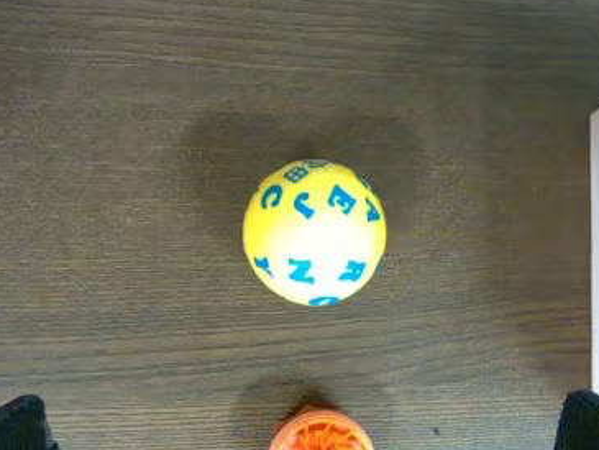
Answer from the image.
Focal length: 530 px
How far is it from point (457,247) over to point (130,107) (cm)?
Roughly 19 centimeters

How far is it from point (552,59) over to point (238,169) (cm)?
Roughly 20 centimeters

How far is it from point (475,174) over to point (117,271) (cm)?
Roughly 20 centimeters

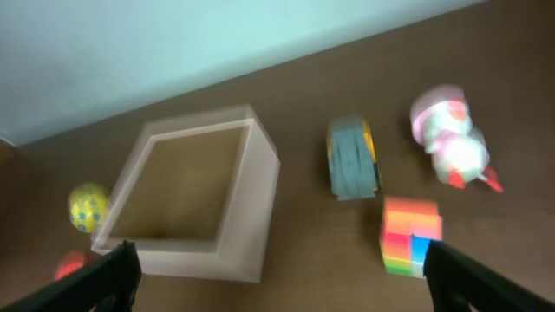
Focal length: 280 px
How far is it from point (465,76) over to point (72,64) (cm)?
Roughly 84 centimeters

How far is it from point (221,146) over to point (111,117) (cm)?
Roughly 43 centimeters

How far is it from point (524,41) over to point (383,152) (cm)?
Roughly 26 centimeters

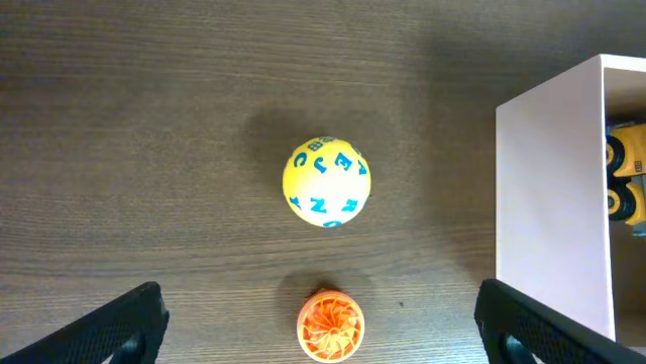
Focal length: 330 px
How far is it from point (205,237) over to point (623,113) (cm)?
Roughly 39 centimeters

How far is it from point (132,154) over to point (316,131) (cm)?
Roughly 15 centimeters

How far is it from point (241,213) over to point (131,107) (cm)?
Roughly 13 centimeters

